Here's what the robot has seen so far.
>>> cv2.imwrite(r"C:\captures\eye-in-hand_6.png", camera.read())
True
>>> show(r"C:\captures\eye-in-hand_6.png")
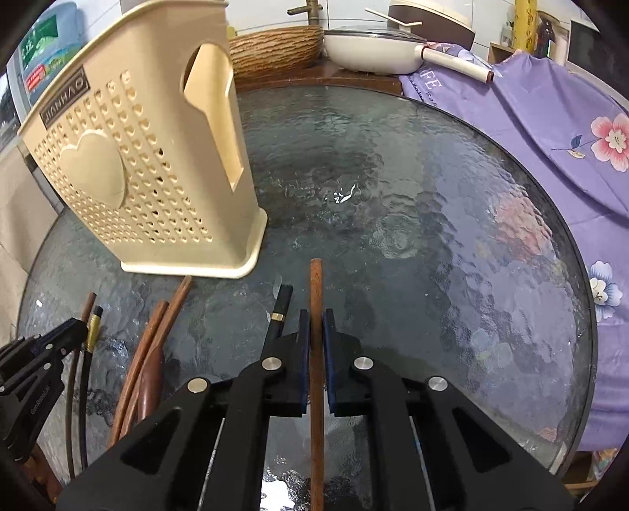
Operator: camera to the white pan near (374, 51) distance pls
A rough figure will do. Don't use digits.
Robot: Sixteen inches
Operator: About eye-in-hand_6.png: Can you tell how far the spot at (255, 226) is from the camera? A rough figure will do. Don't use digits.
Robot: Six inches
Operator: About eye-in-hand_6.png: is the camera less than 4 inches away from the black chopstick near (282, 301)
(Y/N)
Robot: N
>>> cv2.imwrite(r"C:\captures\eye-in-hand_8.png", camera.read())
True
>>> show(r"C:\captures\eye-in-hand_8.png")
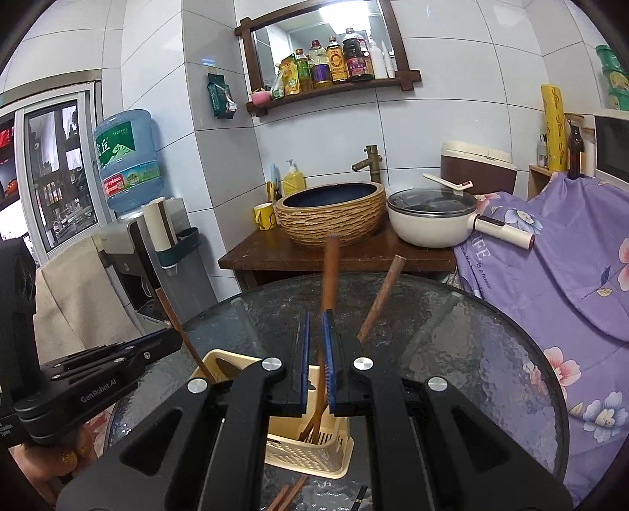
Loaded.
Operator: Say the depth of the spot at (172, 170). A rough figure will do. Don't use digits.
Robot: Thirty-two inches
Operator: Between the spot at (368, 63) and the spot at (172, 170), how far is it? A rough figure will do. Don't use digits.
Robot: Thirty-four inches
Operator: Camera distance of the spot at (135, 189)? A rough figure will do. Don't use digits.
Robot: Twenty-seven inches
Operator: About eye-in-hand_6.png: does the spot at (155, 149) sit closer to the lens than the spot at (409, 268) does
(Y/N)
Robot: Y
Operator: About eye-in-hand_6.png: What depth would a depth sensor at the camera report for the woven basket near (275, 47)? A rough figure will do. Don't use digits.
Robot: Eighteen inches
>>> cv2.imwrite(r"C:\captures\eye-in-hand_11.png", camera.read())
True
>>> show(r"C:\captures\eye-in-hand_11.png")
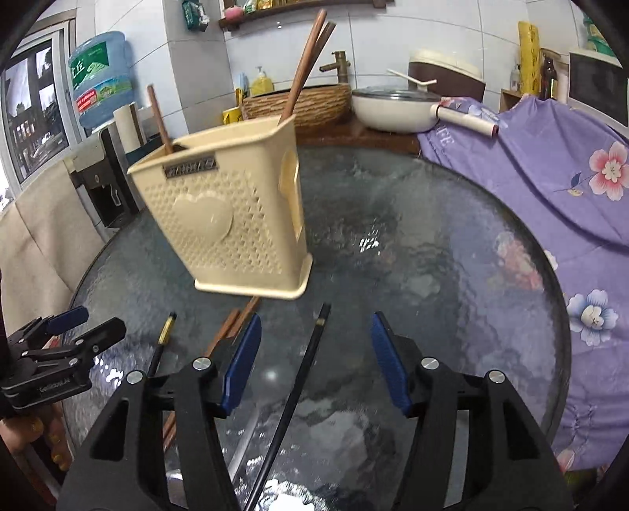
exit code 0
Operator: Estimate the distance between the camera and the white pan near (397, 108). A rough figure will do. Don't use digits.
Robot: Twenty-one inches
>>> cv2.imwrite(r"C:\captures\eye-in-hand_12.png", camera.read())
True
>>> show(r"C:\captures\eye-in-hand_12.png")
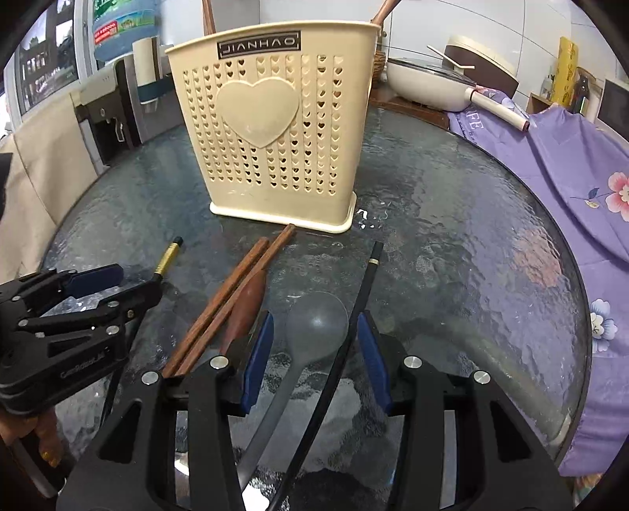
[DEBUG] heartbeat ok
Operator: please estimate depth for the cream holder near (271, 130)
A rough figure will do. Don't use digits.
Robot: Five inches
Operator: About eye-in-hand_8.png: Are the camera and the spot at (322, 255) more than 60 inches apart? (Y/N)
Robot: N
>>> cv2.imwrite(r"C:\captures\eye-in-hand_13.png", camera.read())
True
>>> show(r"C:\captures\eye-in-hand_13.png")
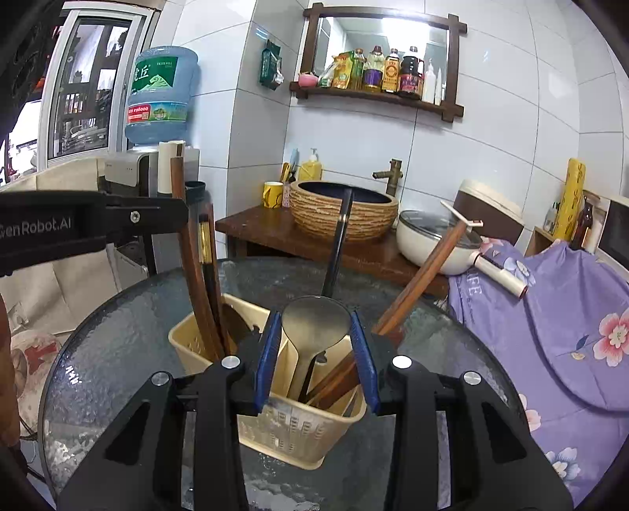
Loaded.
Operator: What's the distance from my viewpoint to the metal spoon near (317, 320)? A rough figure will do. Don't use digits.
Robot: Five inches
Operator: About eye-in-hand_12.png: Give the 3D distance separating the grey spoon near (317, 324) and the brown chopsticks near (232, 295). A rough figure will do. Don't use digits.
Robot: Two inches
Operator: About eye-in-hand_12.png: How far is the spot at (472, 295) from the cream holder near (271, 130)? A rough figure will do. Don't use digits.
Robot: Seven inches
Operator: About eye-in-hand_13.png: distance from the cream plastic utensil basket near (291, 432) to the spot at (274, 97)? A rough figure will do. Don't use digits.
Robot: Forty-four inches
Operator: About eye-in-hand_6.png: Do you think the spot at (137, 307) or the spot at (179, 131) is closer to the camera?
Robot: The spot at (179, 131)
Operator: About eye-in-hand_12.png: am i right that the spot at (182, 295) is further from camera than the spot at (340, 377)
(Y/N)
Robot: Y
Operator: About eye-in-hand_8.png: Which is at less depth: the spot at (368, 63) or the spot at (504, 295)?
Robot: The spot at (504, 295)
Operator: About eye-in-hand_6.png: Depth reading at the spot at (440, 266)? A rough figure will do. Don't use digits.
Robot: Six inches
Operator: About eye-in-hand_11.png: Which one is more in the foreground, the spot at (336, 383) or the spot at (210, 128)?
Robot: The spot at (336, 383)
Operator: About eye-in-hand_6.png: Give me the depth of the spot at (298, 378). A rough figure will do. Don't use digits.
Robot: Three inches
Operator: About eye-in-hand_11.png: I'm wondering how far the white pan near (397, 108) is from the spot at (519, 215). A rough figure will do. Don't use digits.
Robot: Sixteen inches
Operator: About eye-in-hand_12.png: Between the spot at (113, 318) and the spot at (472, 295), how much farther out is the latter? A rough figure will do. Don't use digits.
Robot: Two inches
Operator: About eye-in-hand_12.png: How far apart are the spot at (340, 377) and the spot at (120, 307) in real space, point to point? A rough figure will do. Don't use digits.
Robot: Six inches
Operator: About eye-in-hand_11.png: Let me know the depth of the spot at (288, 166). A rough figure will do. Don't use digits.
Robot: Seven inches
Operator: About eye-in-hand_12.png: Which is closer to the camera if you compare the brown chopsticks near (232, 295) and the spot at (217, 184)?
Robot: The brown chopsticks near (232, 295)
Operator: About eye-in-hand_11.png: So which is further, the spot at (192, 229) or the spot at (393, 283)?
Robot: The spot at (393, 283)
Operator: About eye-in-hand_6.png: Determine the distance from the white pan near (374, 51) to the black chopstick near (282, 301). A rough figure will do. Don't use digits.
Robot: Twenty-three inches
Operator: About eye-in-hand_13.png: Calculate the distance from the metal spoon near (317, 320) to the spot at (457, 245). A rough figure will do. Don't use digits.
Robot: Twenty-three inches
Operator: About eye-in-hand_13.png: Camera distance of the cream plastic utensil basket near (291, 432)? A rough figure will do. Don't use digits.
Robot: Six inches
